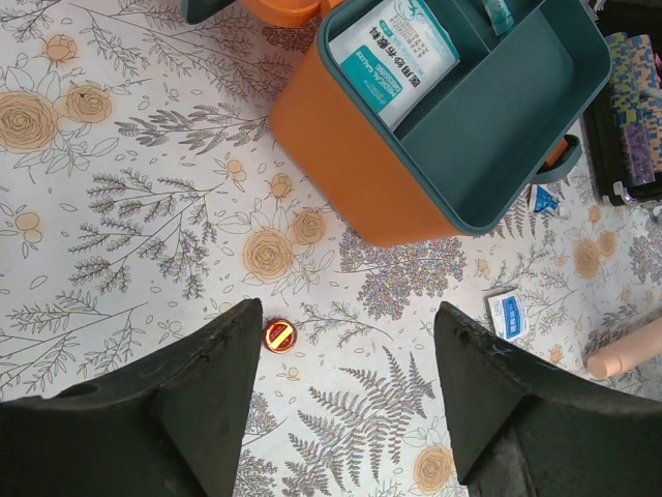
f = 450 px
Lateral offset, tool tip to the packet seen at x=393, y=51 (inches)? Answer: right by 1 in
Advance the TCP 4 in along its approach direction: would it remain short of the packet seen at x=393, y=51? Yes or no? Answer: yes
